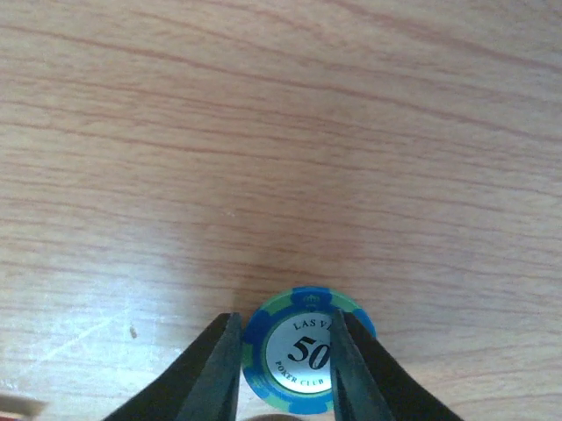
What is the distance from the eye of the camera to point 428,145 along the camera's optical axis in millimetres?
92

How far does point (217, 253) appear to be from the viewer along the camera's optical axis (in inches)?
3.75

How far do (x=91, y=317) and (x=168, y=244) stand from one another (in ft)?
0.104

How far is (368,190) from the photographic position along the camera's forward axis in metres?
0.094

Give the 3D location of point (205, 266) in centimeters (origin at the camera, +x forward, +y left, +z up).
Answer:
(9.6, 2.1, -1.6)

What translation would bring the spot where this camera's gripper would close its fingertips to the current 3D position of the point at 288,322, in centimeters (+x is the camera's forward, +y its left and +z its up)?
(-0.2, -0.1, 0.3)

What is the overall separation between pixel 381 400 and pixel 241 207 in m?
0.057

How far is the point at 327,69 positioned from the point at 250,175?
3.4 cm

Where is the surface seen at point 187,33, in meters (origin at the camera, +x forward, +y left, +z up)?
(0.085, 0.023, 0.044)

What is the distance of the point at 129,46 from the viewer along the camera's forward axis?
85 mm

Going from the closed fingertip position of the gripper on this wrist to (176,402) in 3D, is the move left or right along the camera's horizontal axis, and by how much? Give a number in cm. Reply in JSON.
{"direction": "left", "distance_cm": 1.7}

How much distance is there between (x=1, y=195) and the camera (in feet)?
0.296

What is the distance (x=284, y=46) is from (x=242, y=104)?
0.018 m

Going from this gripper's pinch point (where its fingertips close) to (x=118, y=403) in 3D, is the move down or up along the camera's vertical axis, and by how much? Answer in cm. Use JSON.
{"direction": "down", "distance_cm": 2.4}

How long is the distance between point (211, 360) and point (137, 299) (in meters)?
0.042

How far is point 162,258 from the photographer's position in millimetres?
95

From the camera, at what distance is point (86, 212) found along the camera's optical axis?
9.2 cm

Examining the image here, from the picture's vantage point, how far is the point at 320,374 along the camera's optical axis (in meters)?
0.095

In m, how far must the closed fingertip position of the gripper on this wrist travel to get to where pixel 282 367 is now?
0.010

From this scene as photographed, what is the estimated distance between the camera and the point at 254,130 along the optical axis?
0.090 meters

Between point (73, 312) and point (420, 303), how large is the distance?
0.100 metres

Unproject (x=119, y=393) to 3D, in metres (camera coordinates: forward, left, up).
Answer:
(0.102, 0.048, -0.055)
